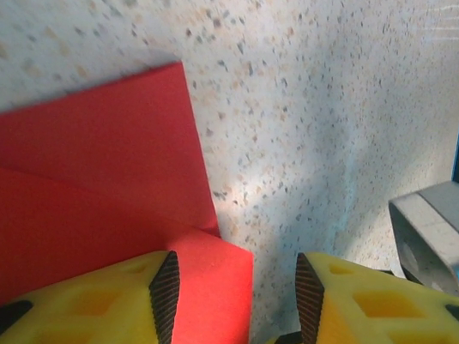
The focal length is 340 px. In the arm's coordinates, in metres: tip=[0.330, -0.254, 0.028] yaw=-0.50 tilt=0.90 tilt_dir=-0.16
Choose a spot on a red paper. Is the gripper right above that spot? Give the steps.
Red paper: pixel (120, 141)
Spot straight below the gripper: (193, 247)
Error right in the picture ≈ -0.022 m
Error up in the picture ≈ 0.037 m
Picture right, in the arm's axes = (cos(yaw), sin(yaw)) = (cos(-0.50), sin(-0.50)) = (0.878, -0.479)
Picture up, in the arm's axes = (-sin(yaw), cos(yaw)) = (0.479, 0.878)
Move = error right * picture right + error up * picture up = -0.022 * (0.878, -0.479) + 0.037 * (0.479, 0.878) = (-0.002, 0.043) m
Goal = tip + move = (0.330, -0.254) + (-0.002, 0.043) = (0.328, -0.211) m
Distance to move = sqrt((-0.002)^2 + 0.043^2) = 0.043 m
Lined up (within 0.02 m)? 0.043 >= 0.02, so no
